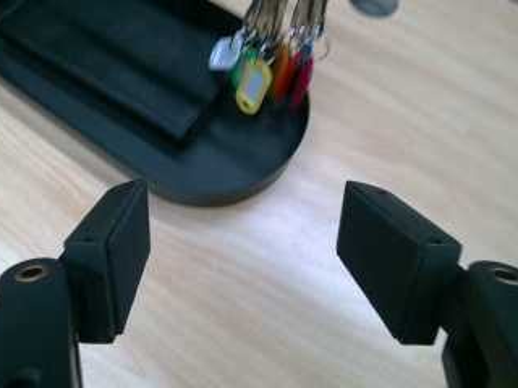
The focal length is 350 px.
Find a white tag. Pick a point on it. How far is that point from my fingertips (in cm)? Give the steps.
Where the fingertips would meet: at (244, 214), depth: about 11.2 cm
White tag: at (225, 55), depth: about 27.0 cm
Ahead = object depth - fingertip depth = 27.0 - 11.2 = 15.8 cm
Right of the fingertips: about -0.2 cm
Down from the fingertips: about -11.3 cm
Total distance = sqrt(ahead^2 + right^2 + down^2) = sqrt(15.8^2 + (-0.2)^2 + (-11.3)^2) = 19.4 cm
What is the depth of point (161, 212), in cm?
25.2
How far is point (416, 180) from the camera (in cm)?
27.0
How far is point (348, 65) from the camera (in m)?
0.308
